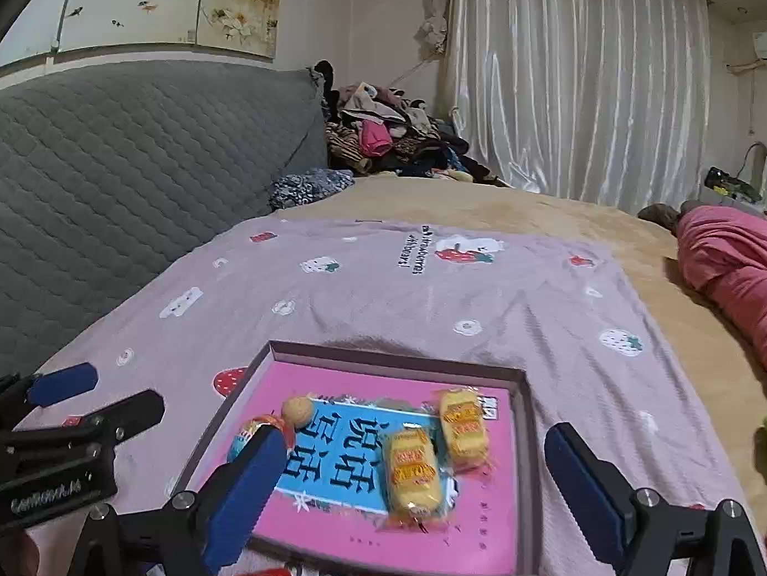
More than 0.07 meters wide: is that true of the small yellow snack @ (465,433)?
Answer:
no
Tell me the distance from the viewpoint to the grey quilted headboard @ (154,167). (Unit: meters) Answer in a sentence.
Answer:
Along the camera's viewing axis, the grey quilted headboard @ (154,167) is 0.578 meters out.
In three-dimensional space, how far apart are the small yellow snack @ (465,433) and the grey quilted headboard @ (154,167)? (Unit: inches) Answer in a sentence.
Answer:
Taking depth into account, the small yellow snack @ (465,433) and the grey quilted headboard @ (154,167) are 35.3 inches apart.
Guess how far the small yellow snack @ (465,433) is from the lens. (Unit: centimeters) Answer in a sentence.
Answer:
The camera is separated from the small yellow snack @ (465,433) by 29.5 centimeters.
